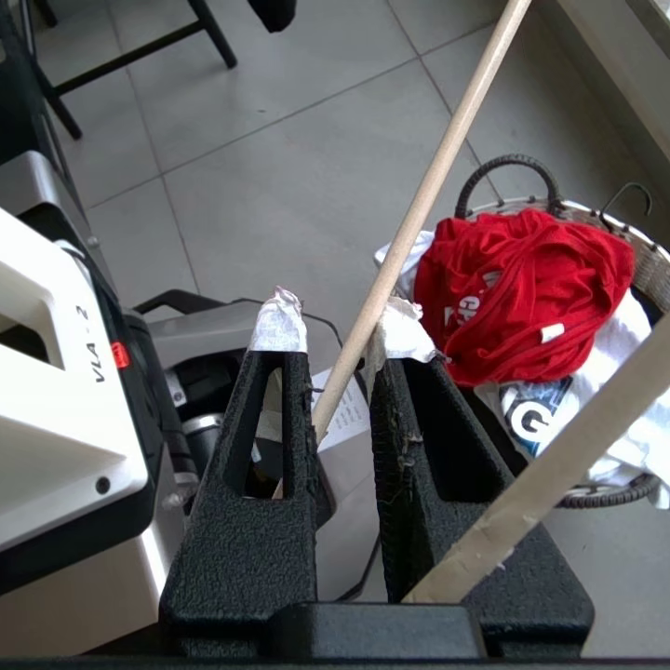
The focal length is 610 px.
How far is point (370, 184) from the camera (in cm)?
125.7
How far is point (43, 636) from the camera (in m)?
0.38
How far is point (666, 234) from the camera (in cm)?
106.9
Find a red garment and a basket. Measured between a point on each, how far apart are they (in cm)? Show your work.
Red garment: at (525, 273), depth ≈ 67.9 cm
Basket: at (661, 280), depth ≈ 74.3 cm
Gap in the image plane ≈ 19.3 cm
Depth gap = 74.3 − 67.9 = 6.4 cm
Straight-line distance = √(gap in the image plane² + depth gap²) = √(19.3² + 6.4²) = 20.3 cm
